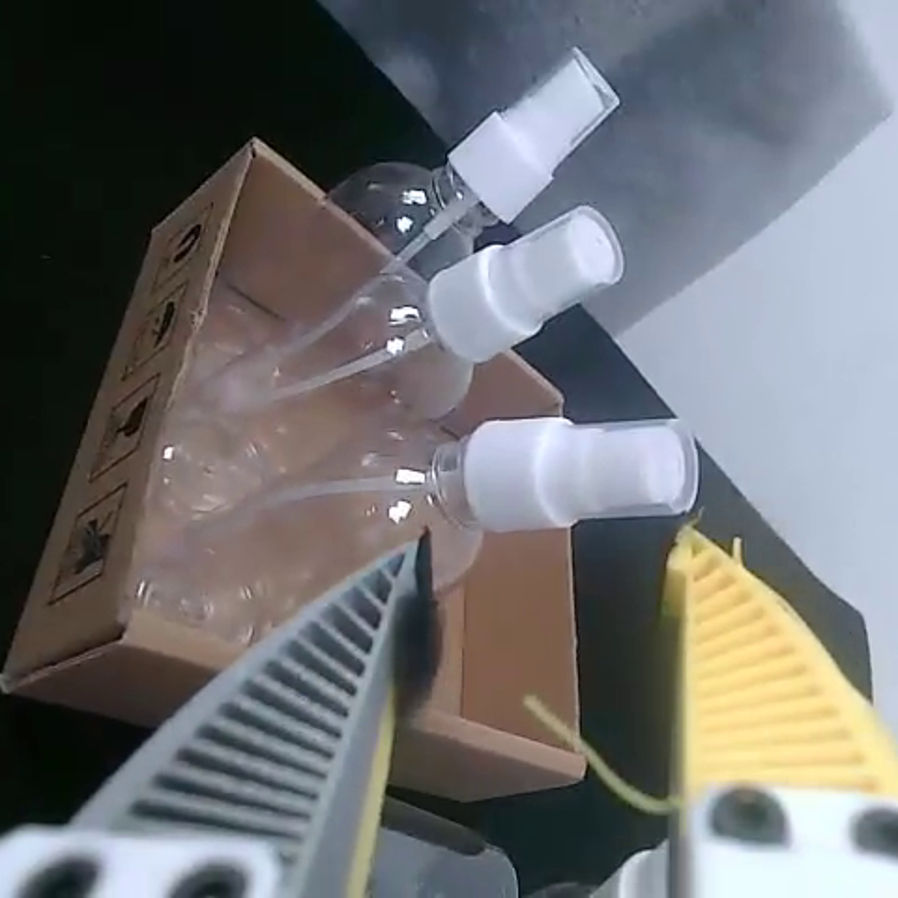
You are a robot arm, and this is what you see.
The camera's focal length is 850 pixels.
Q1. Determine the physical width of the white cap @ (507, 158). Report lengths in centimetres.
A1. 1.8 centimetres

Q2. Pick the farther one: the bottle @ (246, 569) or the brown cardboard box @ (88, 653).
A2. the bottle

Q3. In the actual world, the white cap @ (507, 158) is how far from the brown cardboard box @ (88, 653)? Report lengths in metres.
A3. 0.149 metres

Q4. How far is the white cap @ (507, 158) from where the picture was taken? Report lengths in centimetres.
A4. 21.7 centimetres

